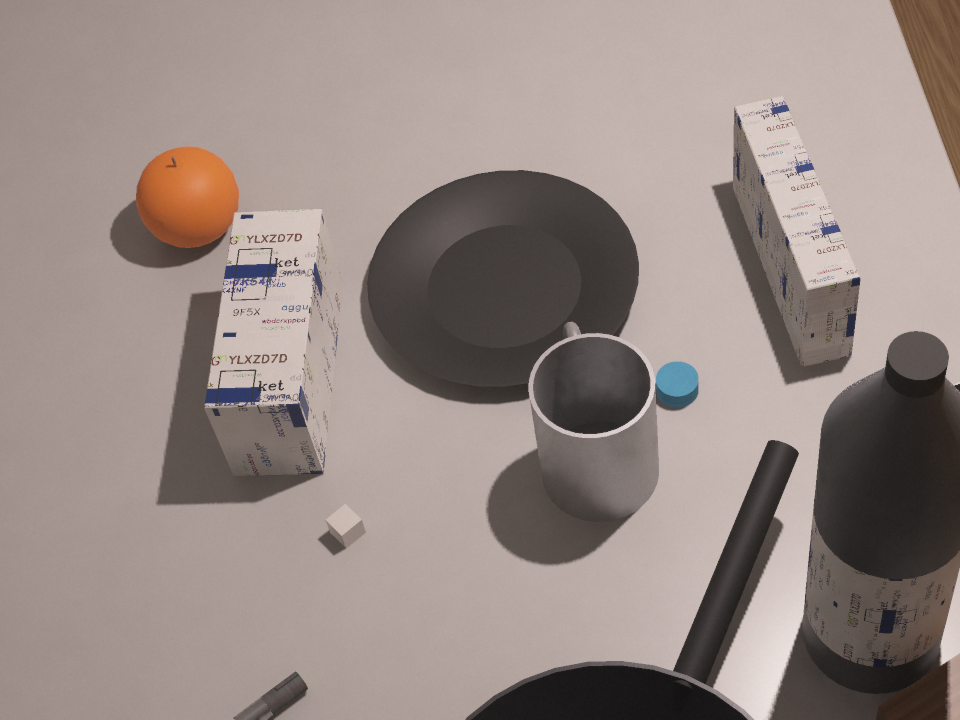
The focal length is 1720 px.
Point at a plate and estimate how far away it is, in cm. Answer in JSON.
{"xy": [500, 274], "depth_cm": 131.1}
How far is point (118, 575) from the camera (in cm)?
120.1
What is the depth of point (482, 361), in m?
1.258
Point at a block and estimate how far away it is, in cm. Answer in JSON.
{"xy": [345, 526], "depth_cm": 118.2}
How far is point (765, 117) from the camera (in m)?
1.254
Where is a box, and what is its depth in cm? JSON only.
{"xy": [794, 232], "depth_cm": 119.0}
